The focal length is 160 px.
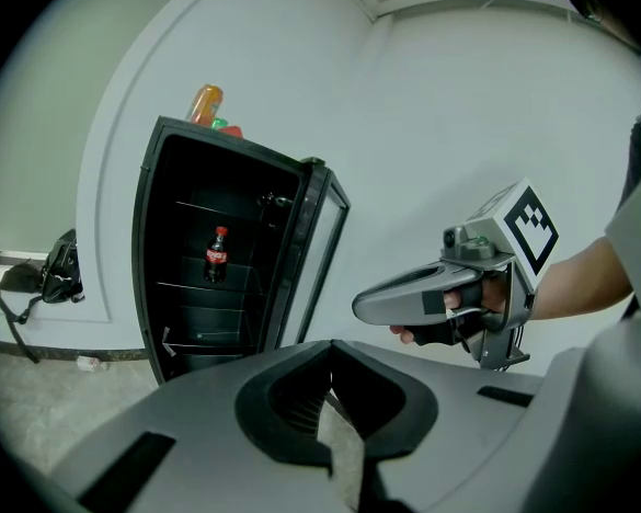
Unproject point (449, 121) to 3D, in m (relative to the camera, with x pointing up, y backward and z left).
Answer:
(0.497, -0.394, -0.460)

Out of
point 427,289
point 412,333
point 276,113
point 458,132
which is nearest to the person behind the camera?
point 427,289

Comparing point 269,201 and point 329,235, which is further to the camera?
point 329,235

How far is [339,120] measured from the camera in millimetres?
726

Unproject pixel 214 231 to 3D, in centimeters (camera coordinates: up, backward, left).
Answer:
(9.5, -58.5, 41.2)

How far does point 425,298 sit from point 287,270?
13.48 inches

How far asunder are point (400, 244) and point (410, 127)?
485mm

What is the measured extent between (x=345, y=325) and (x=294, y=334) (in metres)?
0.30

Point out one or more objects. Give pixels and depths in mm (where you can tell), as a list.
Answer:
- drink [216, 257]: 426 mm
- fridge [146, 253]

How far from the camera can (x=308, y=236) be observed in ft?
1.26

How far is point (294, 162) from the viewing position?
1.205 feet

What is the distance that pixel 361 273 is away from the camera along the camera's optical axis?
662 mm

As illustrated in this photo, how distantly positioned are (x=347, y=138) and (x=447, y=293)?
35.08 inches

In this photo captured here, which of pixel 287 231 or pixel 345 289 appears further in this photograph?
pixel 345 289

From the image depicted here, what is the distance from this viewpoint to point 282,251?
42.5cm

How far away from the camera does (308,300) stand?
792mm

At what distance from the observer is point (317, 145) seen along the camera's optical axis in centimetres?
75.0

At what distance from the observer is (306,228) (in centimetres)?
38.2
